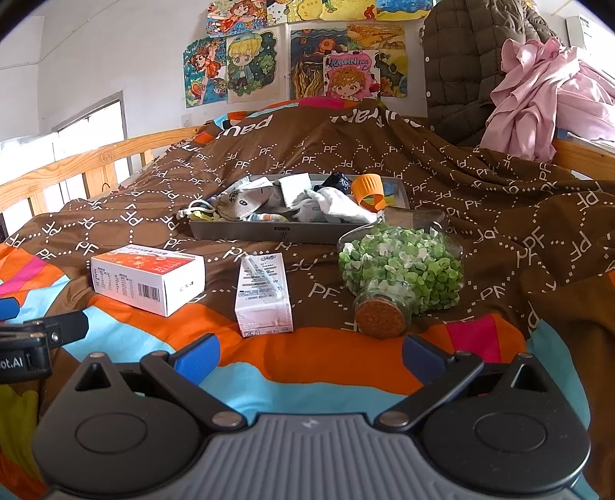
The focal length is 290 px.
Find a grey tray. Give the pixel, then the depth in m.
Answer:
(269, 233), 0.413 m

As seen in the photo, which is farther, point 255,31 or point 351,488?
point 255,31

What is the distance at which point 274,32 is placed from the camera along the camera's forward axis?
38.24 inches

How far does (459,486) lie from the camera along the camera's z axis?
3.2cm

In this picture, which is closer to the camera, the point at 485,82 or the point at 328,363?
the point at 328,363

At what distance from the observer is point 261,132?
76.5 centimetres

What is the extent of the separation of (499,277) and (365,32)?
4.030ft

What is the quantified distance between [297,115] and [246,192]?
1.644 feet

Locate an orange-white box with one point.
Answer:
[148, 279]

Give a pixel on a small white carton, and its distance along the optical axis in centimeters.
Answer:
(263, 294), 27.3 centimeters

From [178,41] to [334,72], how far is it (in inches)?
33.84

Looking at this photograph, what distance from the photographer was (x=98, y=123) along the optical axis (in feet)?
4.30

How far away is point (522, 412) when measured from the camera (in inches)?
1.78

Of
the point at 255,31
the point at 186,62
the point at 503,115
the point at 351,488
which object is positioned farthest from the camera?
the point at 186,62

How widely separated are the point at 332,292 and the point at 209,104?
1312 mm

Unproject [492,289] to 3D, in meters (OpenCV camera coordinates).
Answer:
(0.194, 0.023, 0.261)

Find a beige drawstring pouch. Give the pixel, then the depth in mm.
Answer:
(242, 205), 415 mm

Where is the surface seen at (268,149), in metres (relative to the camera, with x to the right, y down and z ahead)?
(-0.117, -0.316, 0.715)

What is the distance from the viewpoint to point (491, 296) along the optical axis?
24.9 centimetres

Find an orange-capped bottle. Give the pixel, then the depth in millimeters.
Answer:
(368, 191), 387 millimeters

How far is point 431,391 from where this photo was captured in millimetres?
62

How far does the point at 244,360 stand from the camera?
0.23 meters
